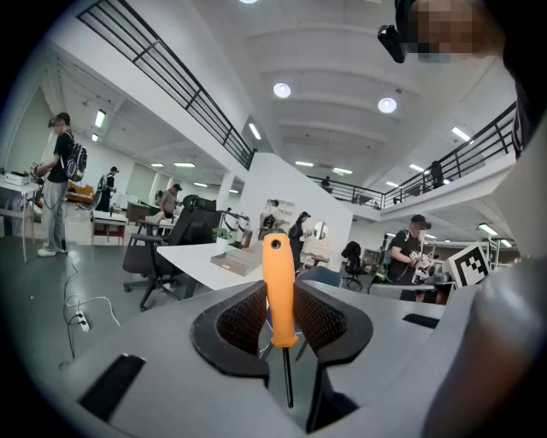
container pixel: column 232, row 260
the surface at column 306, row 131 observed depth: 5.5 m
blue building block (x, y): no blue building block in view
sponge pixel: sponge not found
